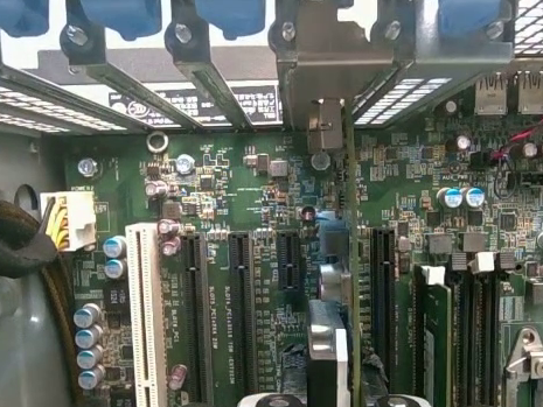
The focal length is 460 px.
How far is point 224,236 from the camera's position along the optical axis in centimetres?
20.2

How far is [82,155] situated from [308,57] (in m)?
0.142

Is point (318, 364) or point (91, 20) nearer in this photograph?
point (91, 20)

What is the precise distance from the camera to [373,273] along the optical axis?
0.197 meters

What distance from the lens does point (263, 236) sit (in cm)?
20.2

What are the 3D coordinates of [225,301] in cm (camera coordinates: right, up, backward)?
(-2.0, -4.3, -20.3)

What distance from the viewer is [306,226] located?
0.201 m

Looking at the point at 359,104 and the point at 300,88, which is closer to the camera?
the point at 300,88

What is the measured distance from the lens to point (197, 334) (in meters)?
0.203

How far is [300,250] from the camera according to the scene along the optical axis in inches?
7.85

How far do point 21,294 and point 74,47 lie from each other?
0.406ft

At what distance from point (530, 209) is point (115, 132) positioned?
0.183 meters

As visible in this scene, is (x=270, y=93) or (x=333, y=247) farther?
(x=270, y=93)

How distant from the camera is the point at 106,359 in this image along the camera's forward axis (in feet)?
0.673

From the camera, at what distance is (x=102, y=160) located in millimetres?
203

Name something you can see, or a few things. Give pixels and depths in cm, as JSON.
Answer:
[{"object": "gpu", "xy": [329, 388], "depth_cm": 12.6}, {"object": "green motherboard", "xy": [225, 184], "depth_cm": 20.2}]

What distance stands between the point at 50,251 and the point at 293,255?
93 mm

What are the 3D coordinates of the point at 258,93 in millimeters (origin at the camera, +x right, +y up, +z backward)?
(-5, 47, -202)
